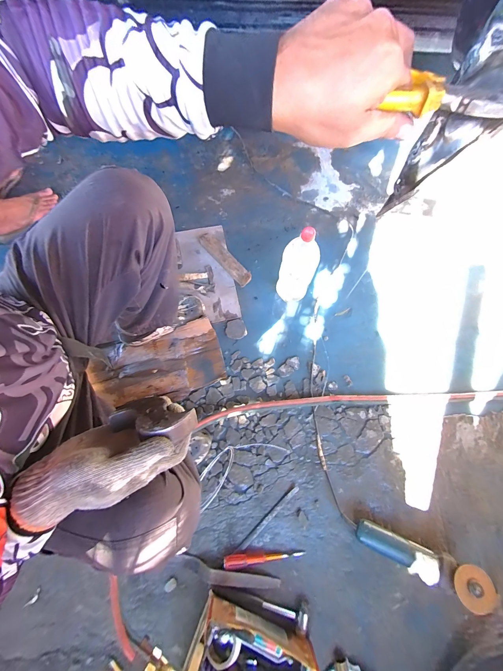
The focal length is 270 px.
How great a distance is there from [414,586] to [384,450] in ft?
0.990

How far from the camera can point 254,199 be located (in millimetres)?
999

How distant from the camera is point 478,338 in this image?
85.4 centimetres

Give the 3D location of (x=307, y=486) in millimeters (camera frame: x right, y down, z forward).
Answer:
(150, 403, 714)

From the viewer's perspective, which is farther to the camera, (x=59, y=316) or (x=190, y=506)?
(x=59, y=316)

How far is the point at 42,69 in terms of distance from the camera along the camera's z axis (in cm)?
20.7

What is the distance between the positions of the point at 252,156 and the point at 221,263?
0.536 metres

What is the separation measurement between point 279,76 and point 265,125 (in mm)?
34

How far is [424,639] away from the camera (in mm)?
669

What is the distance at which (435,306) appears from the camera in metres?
0.923

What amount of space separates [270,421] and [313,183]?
89.2cm

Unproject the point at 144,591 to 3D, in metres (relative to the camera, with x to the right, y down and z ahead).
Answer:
(-0.261, 0.625, 0.653)

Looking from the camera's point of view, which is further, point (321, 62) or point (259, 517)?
point (259, 517)

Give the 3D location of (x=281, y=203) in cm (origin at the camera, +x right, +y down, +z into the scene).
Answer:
(11.1, -49.2, 99.7)

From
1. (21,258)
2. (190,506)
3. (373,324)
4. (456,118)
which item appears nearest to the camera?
(456,118)

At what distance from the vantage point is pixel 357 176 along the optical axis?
3.469 ft

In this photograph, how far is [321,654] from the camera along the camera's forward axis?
2.044ft

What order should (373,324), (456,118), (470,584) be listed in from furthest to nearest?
(373,324), (470,584), (456,118)

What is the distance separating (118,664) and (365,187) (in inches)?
62.69

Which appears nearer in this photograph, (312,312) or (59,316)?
(59,316)

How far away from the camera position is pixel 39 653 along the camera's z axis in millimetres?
627

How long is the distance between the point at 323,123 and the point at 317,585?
35.54 inches

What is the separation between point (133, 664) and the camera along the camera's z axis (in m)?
0.629
